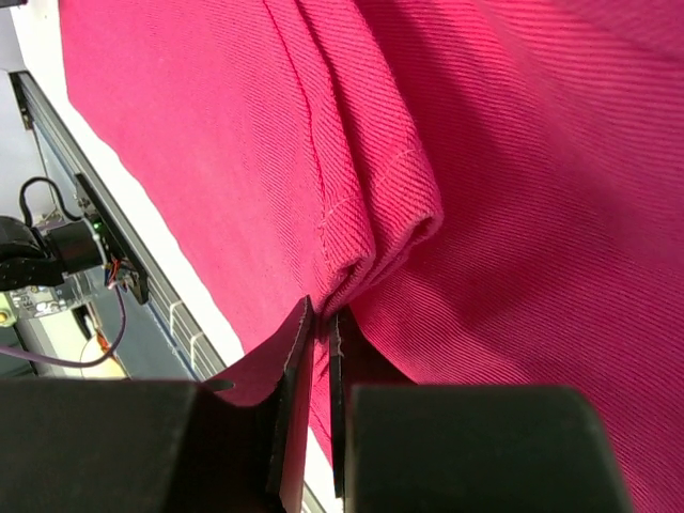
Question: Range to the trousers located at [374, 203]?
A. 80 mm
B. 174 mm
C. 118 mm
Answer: C. 118 mm

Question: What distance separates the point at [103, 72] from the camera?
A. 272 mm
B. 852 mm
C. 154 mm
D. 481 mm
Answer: A. 272 mm

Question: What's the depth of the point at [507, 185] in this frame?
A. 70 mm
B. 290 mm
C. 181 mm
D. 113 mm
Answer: D. 113 mm

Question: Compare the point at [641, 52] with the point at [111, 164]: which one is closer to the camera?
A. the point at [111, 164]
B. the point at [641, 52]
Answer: B. the point at [641, 52]

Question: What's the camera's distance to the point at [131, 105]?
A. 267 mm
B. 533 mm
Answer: A. 267 mm

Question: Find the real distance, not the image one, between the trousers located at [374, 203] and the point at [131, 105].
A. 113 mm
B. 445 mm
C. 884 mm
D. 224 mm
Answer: D. 224 mm

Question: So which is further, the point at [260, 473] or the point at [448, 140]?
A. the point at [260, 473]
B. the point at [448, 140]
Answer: B. the point at [448, 140]

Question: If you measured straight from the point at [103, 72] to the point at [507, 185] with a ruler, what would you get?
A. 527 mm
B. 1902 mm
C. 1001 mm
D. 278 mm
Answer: D. 278 mm

